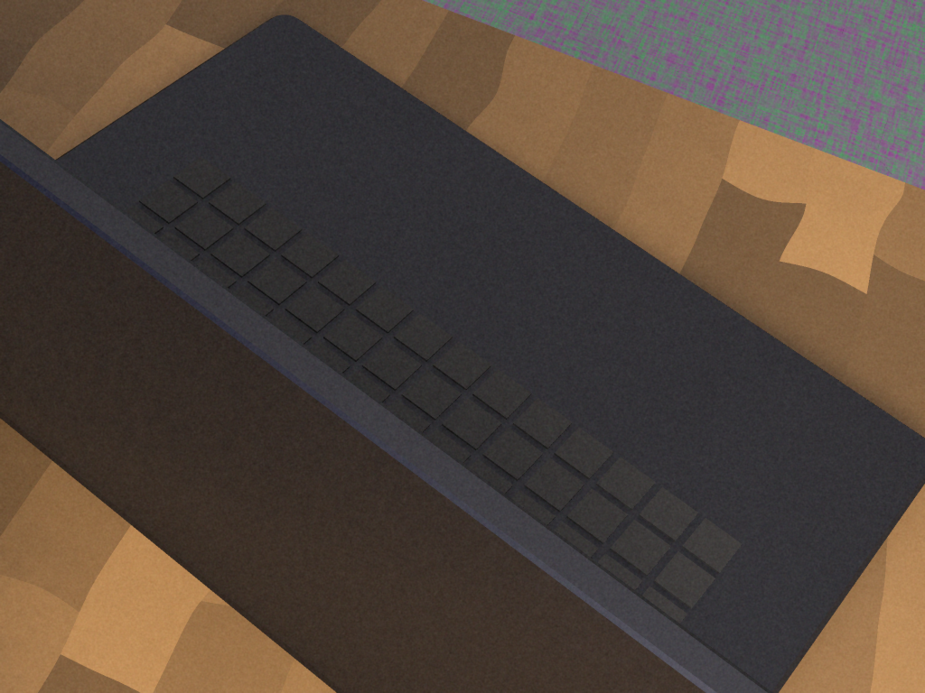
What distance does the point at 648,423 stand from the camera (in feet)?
1.913

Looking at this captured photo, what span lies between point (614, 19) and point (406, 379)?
1305mm

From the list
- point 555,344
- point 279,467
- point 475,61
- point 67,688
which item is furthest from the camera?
point 475,61

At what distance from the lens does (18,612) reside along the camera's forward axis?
1.660ft

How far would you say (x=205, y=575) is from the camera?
20.16 inches

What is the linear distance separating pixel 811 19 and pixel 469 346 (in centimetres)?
140.0

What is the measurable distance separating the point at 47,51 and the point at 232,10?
0.284 feet

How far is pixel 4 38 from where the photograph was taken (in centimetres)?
66.6

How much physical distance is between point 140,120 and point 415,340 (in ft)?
0.502

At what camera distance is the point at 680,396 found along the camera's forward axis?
23.38 inches

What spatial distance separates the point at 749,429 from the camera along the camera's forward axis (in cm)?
59.0

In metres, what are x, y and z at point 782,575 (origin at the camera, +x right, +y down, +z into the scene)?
(0.114, 0.082, 0.552)

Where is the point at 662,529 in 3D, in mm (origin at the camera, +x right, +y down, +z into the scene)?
(72, 65, 554)

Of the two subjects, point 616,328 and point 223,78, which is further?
point 223,78

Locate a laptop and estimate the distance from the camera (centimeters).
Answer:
(458,349), 58.8 centimeters

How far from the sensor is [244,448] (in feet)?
1.231

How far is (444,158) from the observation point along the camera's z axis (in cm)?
65.1

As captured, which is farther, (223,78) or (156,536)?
(223,78)
